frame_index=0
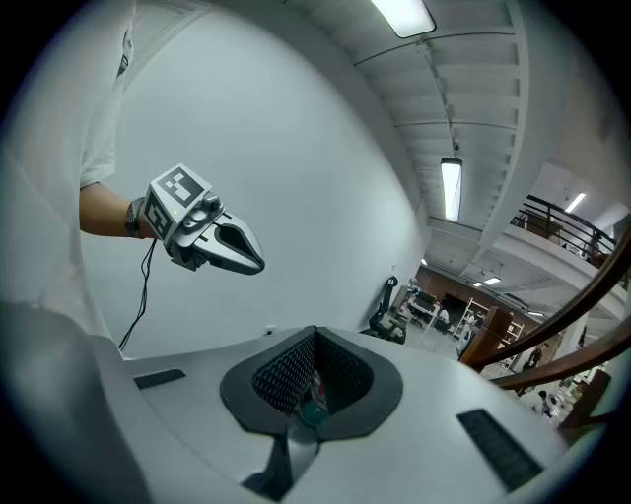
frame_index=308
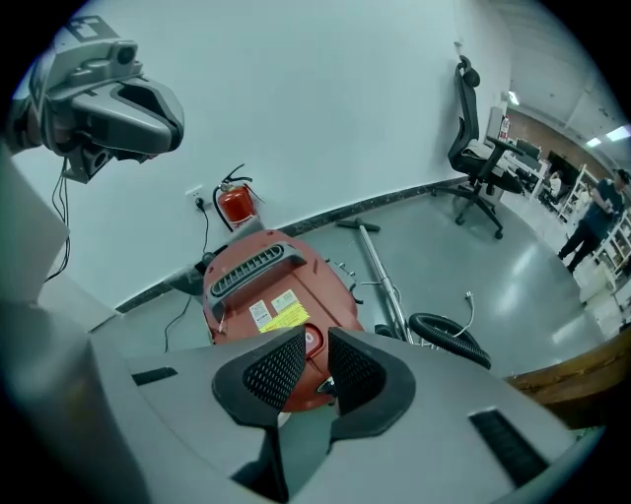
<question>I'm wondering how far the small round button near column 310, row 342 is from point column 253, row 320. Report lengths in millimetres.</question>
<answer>about 73 millimetres</answer>
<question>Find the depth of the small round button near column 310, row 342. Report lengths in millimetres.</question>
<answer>about 154 millimetres</answer>
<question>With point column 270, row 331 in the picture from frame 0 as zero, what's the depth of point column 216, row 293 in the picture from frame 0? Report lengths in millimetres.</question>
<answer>about -330 millimetres</answer>
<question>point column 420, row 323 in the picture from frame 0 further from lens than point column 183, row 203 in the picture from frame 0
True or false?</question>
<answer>true</answer>
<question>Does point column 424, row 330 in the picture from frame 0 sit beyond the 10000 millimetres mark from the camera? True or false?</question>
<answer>false</answer>
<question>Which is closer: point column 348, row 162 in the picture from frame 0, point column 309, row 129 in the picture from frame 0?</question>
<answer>point column 309, row 129 in the picture from frame 0</answer>
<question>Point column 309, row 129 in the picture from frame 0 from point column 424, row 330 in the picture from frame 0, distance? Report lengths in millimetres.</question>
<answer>about 6387 millimetres</answer>
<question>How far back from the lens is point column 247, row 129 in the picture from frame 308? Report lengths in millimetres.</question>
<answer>about 433 millimetres</answer>
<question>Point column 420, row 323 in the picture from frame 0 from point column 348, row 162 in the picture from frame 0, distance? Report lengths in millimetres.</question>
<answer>about 6414 millimetres</answer>
